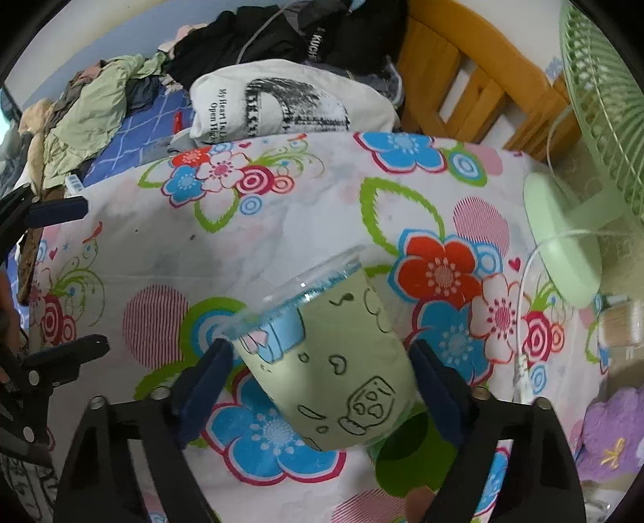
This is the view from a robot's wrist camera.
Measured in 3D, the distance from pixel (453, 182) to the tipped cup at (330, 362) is 18.9 cm.
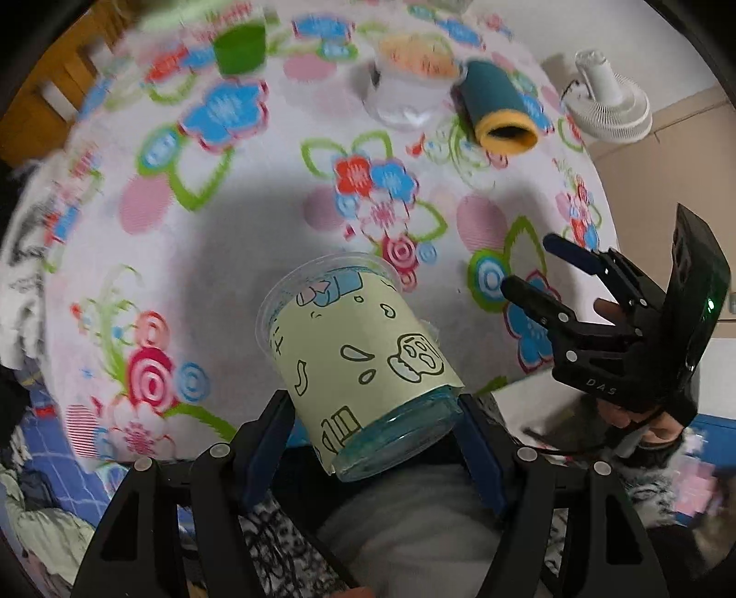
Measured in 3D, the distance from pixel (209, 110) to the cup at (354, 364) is 26.0 cm.
